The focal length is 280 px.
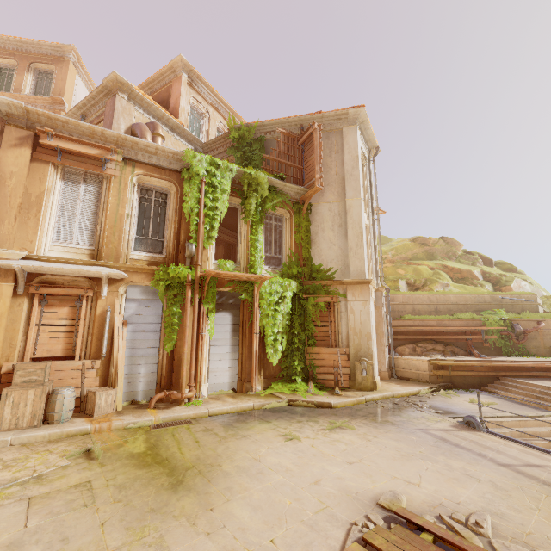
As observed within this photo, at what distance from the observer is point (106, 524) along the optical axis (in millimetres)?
3729

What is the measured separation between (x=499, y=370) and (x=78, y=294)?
16900 mm

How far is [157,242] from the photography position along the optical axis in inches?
411

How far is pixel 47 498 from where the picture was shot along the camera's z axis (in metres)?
4.29

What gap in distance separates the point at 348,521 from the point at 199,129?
1893cm

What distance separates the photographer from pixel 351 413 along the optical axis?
28.3ft

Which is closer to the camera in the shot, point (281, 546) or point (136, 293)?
point (281, 546)

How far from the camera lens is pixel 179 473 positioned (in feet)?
16.6

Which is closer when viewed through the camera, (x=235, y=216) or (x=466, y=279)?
(x=235, y=216)

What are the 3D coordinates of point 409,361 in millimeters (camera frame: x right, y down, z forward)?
(6477, 4144, 13328)

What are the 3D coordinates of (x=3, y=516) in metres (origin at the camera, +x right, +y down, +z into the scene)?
(-3.82, 3.40, 3.88)

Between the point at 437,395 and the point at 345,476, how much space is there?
822cm

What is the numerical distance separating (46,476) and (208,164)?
32.7 ft

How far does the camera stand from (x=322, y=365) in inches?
462

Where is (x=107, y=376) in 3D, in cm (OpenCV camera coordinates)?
(-525, 316, 859)

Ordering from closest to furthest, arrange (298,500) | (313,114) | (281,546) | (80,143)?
(281,546)
(298,500)
(80,143)
(313,114)

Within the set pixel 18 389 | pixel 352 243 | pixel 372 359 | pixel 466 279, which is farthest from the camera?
pixel 466 279

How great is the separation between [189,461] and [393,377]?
11301 mm

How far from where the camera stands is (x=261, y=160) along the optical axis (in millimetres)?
14125

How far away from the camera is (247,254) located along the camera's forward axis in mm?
11688

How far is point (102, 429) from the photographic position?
6984mm

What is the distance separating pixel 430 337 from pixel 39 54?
1172 inches
